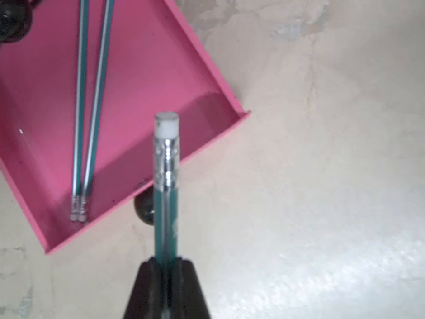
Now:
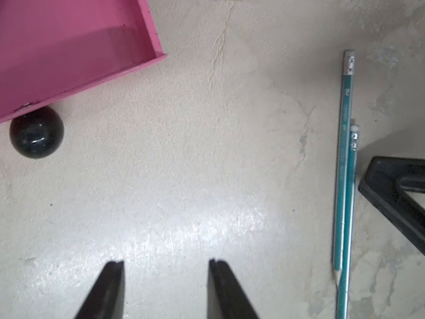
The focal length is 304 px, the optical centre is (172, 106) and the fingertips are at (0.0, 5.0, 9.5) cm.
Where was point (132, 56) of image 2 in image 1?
[221, 119]
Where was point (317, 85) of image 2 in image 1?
out of view
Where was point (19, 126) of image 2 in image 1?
[140, 201]
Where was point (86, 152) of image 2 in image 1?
[200, 211]
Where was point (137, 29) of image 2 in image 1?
[219, 93]
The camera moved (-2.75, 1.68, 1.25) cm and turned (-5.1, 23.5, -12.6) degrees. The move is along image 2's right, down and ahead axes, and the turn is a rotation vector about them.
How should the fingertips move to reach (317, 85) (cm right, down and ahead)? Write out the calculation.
Match in image 1: out of view, so can't triangulate
Depth by eye ≈ 24.0 cm
Right of the camera = (x - centre x) * depth / focal length = (317 - 172) * 24.0 / 304 = 11.4 cm
Down from the camera = (y - centre y) * depth / focal length = (85 - 106) * 24.0 / 304 = -1.7 cm
Offset = (right, down, depth) - fingertips = (11.4, -1.7, 24.0) - (0.0, 5.0, 9.5) = (11.4, -6.7, 14.5) cm
Would the fingertips close on that exact spot? no
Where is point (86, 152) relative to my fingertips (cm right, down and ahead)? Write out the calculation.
Match in image 1: (200, 211)
Lens distortion: small
Corrected for the turn = (200, 211) rotated by (5.1, -23.5, 12.6) degrees = (52, 176)
Disparity in x = 52 - 86 = -34 px
Pixels from centre = 52 - 172 = -120 px
Depth = (focal length * move right - pixels from centre * move ahead) / disparity = (304 * (-2.75) - (-120) * 1.25) / (-34) = (-836 - (-150)) / (-34) = -686 / (-34) = 20.2 cm
Right of the camera ≈ -5.7 cm
Down from the camera ≈ 2.9 cm
Offset = (right, down, depth) - fingertips = (-5.7, 2.9, 20.2) - (0.0, 5.0, 9.5) = (-5.7, -2.1, 10.7) cm
Would the fingertips close on that exact spot? no
